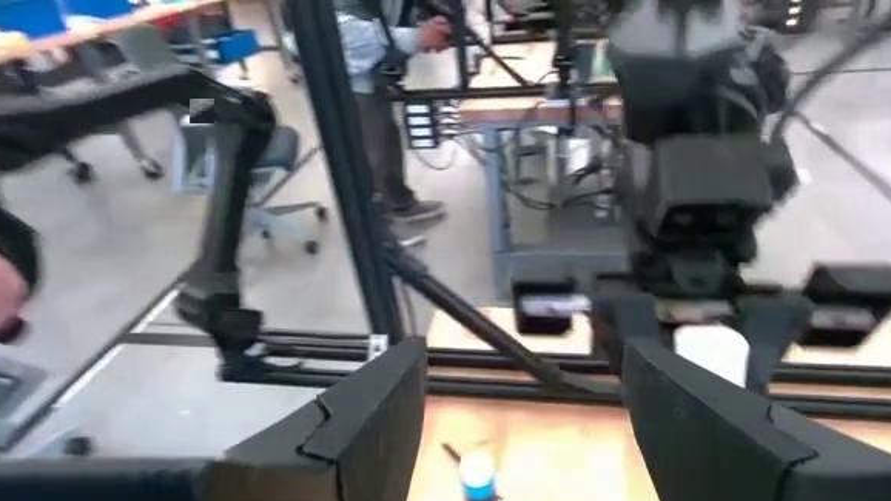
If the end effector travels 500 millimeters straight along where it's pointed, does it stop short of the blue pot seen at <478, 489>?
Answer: No
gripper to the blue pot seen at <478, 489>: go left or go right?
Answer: Left
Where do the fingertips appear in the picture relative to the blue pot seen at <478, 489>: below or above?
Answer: Above
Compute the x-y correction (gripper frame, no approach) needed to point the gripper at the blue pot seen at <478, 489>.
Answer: Left by 16 millimeters, down by 309 millimeters
